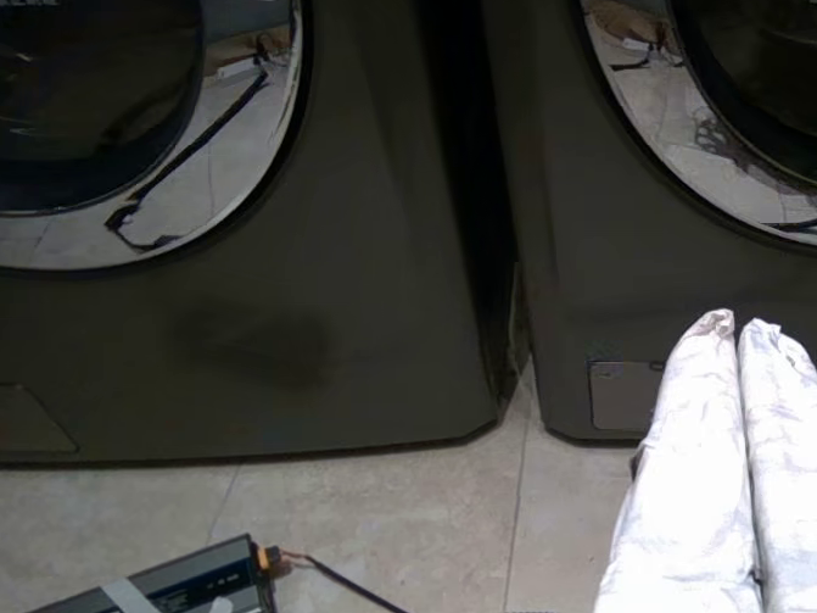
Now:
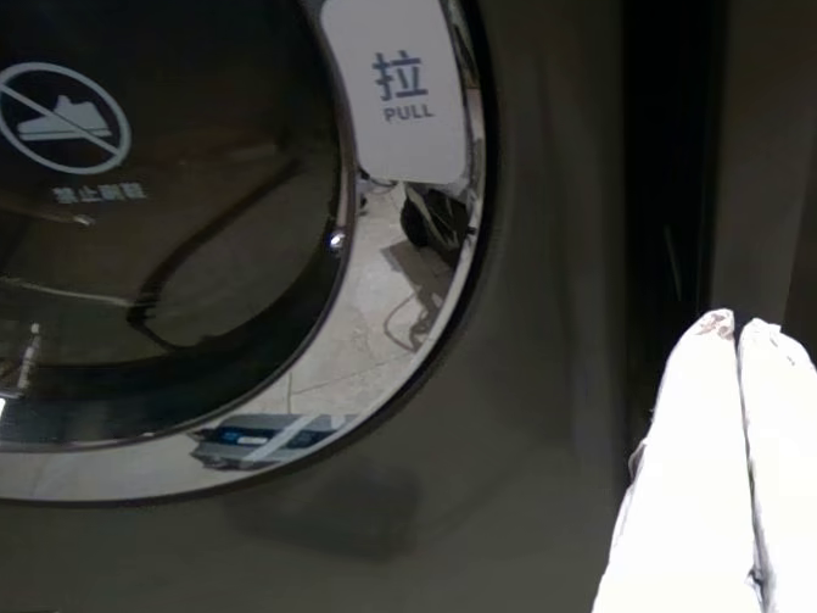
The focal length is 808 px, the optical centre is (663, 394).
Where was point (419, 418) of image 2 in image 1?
[281, 209]
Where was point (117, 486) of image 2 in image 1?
[53, 255]
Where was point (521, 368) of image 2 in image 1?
[354, 168]
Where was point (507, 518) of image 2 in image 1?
[367, 315]
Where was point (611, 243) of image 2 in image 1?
[409, 63]
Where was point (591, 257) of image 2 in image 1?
[393, 73]
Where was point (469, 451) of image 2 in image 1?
[325, 244]
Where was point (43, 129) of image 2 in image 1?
out of view
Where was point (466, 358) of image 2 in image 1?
[309, 156]
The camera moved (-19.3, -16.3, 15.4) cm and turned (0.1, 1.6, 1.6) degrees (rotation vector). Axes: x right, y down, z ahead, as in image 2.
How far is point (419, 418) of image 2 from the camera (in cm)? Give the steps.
Same point in image 1: (281, 209)
Lens distortion: small
Corrected for the turn = (281, 209) rotated by (-0.1, -1.6, -1.6) degrees = (248, 219)
Shift in y = 219 - 418 = -199 px
Pixels from centre = 219 - 394 = -175 px
Depth = (focal length * move down - pixels from centre * move ahead) / shift = (808 * (-16.3) - (-175) * 15.4) / (-199) = (-13170.4 - (-2695)) / (-199) = -10475.4 / (-199) = 52.6 cm
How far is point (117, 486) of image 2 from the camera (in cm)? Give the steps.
Same point in image 1: (53, 255)
Lens distortion: small
Corrected for the turn = (53, 255) rotated by (-0.1, -1.6, -1.6) degrees = (13, 271)
Shift in y = 271 - 486 = -215 px
Pixels from centre = 271 - 394 = -123 px
Depth = (focal length * move down - pixels from centre * move ahead) / shift = (808 * (-16.3) - (-123) * 15.4) / (-215) = (-13170.4 - (-1894.2)) / (-215) = -11276.2 / (-215) = 52.4 cm
